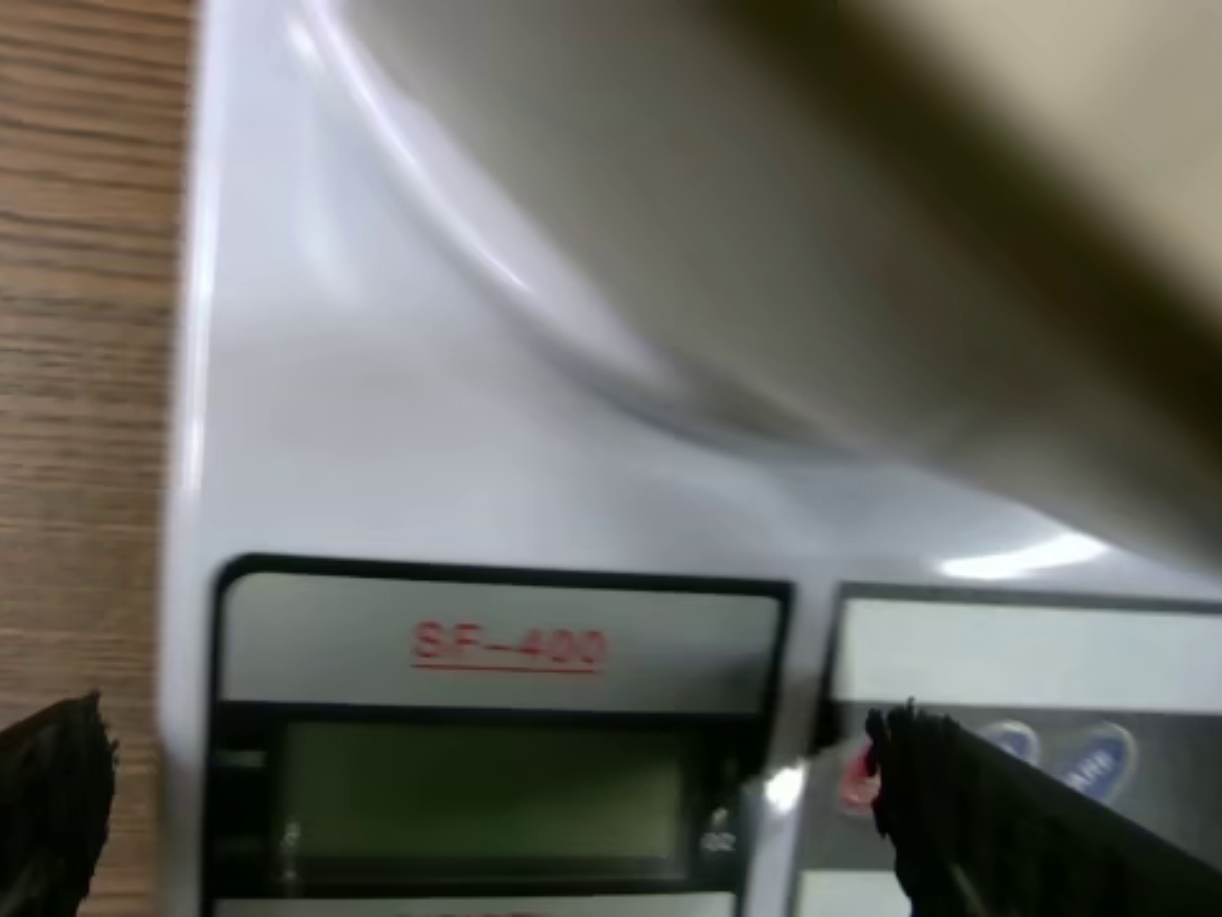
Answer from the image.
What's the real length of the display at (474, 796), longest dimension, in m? 0.048
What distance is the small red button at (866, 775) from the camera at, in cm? 10.5
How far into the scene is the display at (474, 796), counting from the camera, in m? 0.098
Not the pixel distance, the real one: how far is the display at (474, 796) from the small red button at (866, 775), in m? 0.050
